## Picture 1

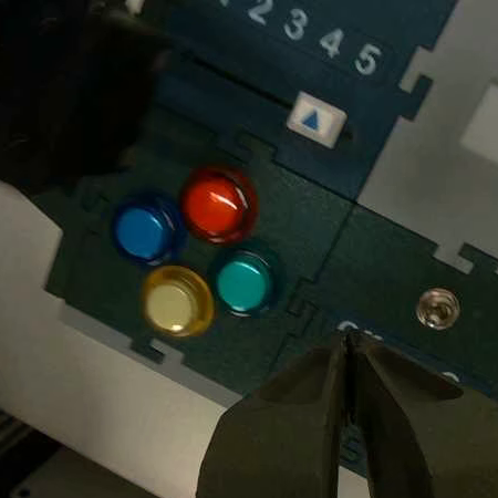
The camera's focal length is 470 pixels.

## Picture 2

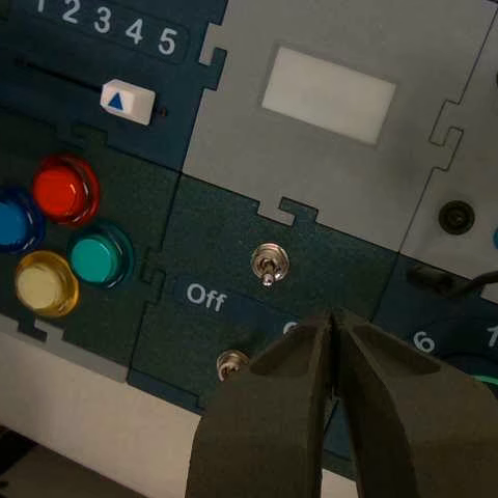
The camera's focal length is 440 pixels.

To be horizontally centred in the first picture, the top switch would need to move left.
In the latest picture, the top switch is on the left.
